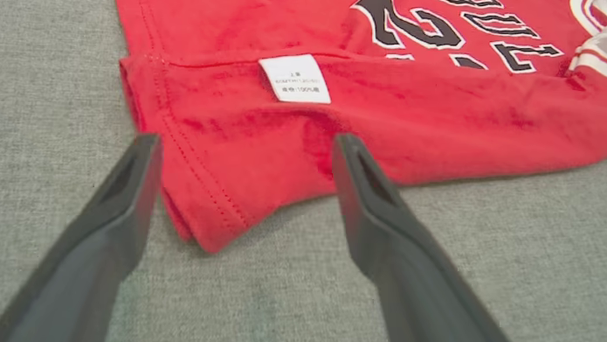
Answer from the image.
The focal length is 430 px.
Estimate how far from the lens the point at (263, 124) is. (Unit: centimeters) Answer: about 17.4 cm
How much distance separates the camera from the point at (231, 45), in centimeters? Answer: about 21.0 cm
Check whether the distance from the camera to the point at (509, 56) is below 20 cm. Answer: no
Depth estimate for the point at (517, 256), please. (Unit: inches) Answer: about 8.3 in
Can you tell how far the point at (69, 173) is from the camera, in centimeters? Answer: about 15.2 cm
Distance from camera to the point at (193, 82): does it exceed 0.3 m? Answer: no
